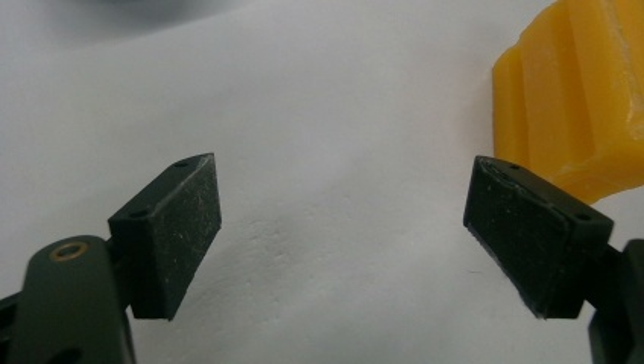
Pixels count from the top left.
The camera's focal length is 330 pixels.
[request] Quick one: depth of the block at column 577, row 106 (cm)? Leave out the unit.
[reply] 13.5
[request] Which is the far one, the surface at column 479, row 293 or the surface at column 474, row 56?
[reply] surface at column 474, row 56
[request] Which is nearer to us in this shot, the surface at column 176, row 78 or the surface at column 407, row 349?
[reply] surface at column 407, row 349
